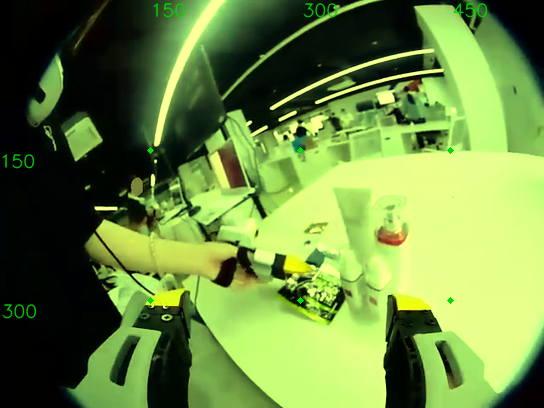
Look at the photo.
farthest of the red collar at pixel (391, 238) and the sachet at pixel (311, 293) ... the sachet
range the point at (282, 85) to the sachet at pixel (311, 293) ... 201 inches
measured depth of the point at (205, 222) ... 26 inches
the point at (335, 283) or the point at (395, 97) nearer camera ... the point at (335, 283)
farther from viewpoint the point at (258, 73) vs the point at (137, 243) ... the point at (258, 73)
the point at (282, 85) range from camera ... 157 inches
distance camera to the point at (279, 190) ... 157 inches
